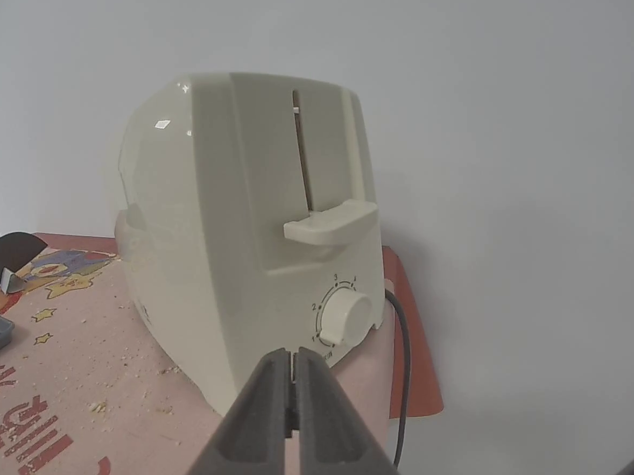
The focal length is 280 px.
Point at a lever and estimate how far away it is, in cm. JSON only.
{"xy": [331, 220], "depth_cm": 12.2}
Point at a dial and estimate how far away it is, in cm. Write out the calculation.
Pixel: (341, 317)
Endpoints: (334, 347), (358, 292)
Apparent size = sqrt((358 - 334)**2 + (347 - 292)**2) = 60 px
Physical size ~ 2.9 cm
Depth = focal length * physical size / apparent size = 280 * 2.9 / 60 = 13.5 cm
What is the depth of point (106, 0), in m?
0.437
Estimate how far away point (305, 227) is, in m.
0.114
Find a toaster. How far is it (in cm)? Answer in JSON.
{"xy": [241, 226], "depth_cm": 10.7}
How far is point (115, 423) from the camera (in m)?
0.116
